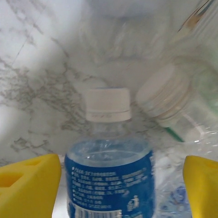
Left/right offset of the blue-labelled bottle seen at [108, 177] with respect to the end effector (centimeters)? Digits only. Count left as positive. -> +0.7
in gripper frame, up/down to the blue-labelled bottle seen at [108, 177] (centimeters)? Digits only. Count up as positive. -> -0.9
